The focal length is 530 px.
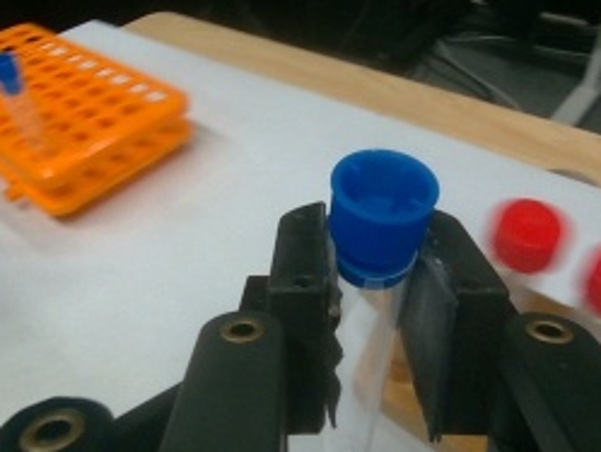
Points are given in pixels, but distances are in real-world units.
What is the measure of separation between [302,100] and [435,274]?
39.4 centimetres

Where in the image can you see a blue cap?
(382, 209)

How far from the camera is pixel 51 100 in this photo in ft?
1.28

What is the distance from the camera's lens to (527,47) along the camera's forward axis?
1.57 m

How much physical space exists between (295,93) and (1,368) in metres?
0.31

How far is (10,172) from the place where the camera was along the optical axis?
14.65 inches

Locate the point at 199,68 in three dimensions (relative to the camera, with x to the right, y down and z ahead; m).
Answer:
(-0.099, -0.154, 0.514)

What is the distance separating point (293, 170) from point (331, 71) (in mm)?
194

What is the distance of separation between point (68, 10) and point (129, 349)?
4.122ft

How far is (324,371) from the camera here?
80mm

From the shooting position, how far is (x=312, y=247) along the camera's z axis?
8.4cm

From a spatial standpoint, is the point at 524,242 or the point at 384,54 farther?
the point at 384,54

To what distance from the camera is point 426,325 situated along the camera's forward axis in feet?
0.28

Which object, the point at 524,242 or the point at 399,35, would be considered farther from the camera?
the point at 399,35

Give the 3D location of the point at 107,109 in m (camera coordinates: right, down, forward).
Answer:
(-0.136, -0.082, 0.372)

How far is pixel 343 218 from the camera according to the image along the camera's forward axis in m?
0.08

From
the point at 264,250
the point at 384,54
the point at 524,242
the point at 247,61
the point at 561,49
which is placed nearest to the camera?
the point at 524,242

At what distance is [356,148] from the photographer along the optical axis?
1.311ft
